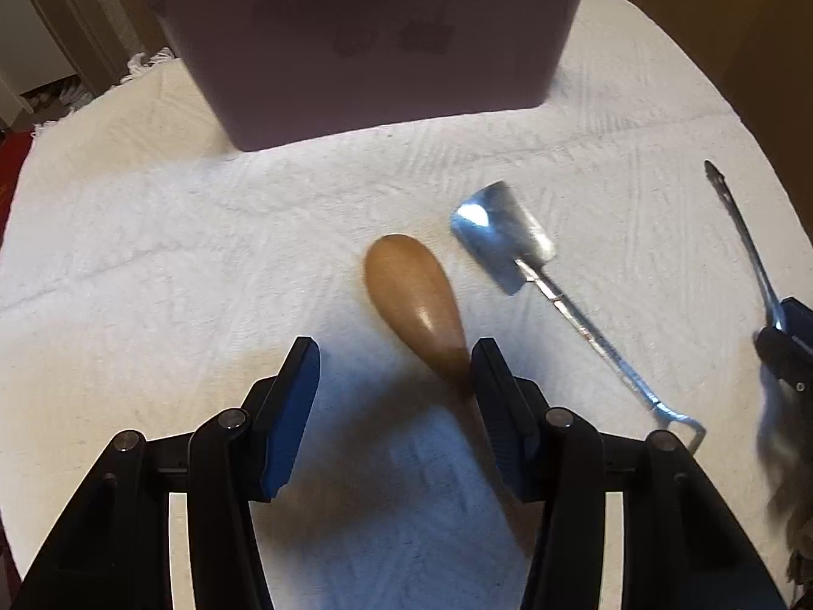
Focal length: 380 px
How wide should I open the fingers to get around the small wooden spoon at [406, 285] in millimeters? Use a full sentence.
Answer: Measured across, the small wooden spoon at [406, 285] comes to 25 millimetres.
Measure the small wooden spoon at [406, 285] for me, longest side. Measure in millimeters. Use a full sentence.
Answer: Judging from the image, the small wooden spoon at [406, 285] is about 67 millimetres long.
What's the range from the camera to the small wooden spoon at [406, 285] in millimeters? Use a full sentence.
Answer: The camera depth at the small wooden spoon at [406, 285] is 136 millimetres.
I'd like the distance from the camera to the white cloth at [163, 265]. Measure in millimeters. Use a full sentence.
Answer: The range from the camera to the white cloth at [163, 265] is 156 millimetres.
